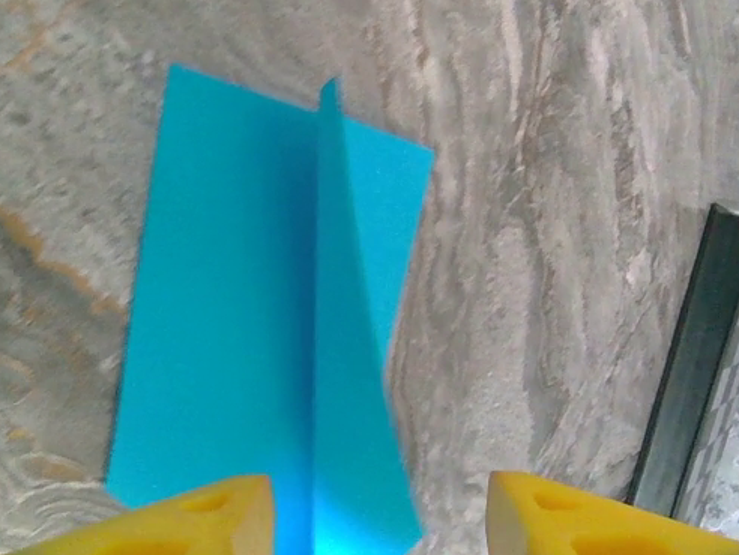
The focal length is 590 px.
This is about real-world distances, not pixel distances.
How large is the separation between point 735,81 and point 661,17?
189 millimetres

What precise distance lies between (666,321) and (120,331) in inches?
18.29

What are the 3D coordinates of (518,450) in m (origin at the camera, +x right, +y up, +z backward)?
(0.083, -0.096, -0.325)

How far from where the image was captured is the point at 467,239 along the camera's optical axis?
233mm

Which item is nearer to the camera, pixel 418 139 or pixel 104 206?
pixel 104 206

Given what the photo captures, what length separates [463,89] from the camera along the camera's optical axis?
0.207 meters

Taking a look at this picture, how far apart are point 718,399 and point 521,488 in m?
0.539

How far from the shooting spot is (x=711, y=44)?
0.397m

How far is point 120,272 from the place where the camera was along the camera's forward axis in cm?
13.2

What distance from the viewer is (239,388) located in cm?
16.4

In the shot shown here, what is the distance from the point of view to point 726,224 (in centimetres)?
49.4

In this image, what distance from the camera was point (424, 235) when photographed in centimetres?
21.2

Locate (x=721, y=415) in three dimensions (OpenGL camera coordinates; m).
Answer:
(0.339, -0.133, -0.560)

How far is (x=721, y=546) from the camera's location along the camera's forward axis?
2.56 inches

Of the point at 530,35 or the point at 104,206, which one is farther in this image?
the point at 530,35

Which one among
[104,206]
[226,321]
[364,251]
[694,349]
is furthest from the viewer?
[694,349]

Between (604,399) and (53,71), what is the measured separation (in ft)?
1.313

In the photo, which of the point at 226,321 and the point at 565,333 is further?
the point at 565,333

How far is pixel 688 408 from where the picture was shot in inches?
20.01

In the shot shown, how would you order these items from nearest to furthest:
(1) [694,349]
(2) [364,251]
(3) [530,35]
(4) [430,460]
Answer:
(2) [364,251]
(3) [530,35]
(4) [430,460]
(1) [694,349]

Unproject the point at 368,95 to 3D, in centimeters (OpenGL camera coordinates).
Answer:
(0.0, 5.4, -17.5)

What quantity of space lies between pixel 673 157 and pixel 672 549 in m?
0.387

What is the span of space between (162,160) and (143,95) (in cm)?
1.4
